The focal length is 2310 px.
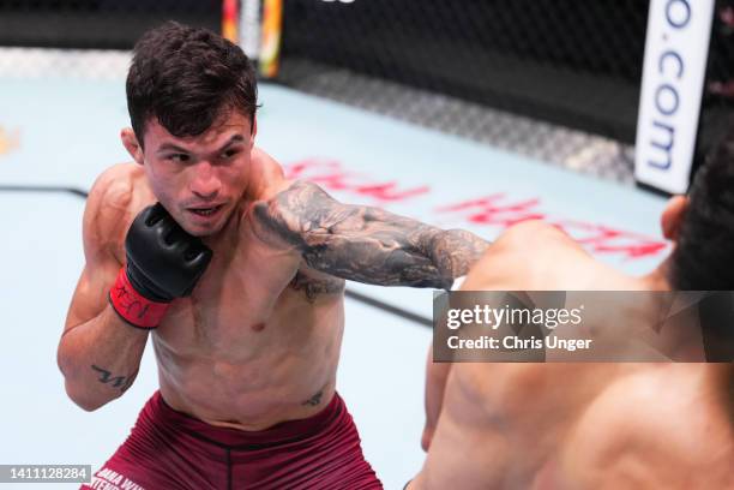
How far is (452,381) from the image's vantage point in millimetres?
2499

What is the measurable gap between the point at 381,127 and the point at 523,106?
0.78m

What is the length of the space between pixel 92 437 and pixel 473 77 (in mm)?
6430

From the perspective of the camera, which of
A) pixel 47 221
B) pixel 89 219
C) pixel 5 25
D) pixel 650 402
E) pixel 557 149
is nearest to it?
pixel 650 402

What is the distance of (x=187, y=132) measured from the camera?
3951 millimetres

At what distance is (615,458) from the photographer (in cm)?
232

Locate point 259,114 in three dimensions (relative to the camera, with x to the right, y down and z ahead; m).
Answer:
(-0.56, -0.68, 12.08)

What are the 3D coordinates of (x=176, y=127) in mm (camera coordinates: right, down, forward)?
(-325, -200, 3943)

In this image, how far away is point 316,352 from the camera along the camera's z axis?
4.51 m

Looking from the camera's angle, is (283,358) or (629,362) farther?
(283,358)

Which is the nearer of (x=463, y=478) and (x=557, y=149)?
(x=463, y=478)

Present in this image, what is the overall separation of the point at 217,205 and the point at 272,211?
0.13m

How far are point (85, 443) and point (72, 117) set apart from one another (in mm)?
6002

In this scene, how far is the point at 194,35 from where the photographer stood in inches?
160

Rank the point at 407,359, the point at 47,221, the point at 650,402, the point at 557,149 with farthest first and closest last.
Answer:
the point at 557,149 > the point at 47,221 > the point at 407,359 > the point at 650,402

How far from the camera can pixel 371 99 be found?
12.9m

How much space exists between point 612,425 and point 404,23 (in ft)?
35.4

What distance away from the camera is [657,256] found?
8.58 m

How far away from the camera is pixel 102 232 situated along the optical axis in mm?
4413

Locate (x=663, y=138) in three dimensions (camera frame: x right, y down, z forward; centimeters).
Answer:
(122, -44, 949)

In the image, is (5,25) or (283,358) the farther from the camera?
(5,25)

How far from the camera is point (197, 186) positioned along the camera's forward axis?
395 cm

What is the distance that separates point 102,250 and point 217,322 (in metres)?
0.27
